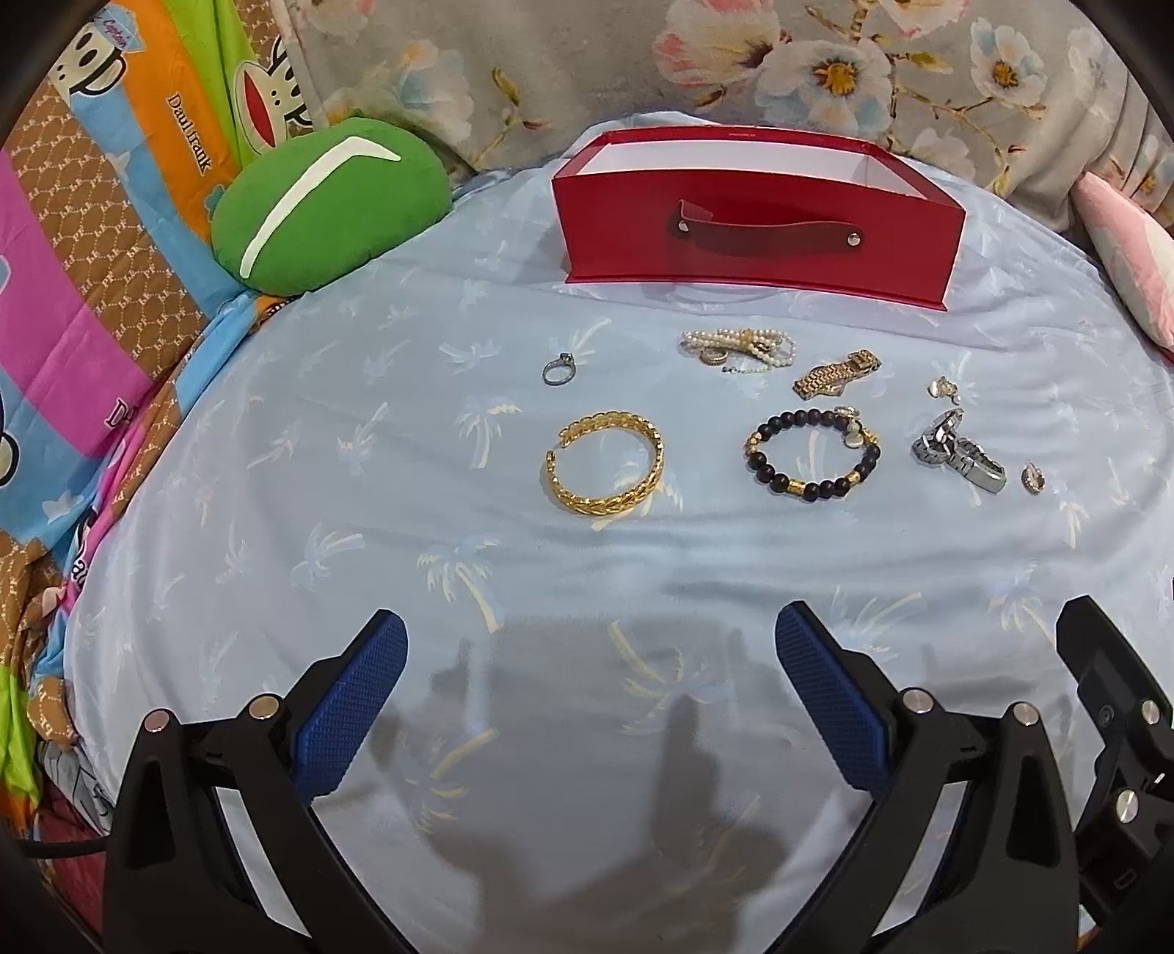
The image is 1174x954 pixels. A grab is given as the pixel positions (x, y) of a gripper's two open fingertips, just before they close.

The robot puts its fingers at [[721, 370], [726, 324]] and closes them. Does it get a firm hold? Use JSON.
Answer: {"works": true}

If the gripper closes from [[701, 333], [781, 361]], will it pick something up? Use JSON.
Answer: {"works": false, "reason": "blocked"}

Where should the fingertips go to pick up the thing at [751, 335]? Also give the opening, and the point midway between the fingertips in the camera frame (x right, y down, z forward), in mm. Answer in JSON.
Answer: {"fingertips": [[734, 368], [743, 327]], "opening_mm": 45, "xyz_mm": [93, -79, 257]}

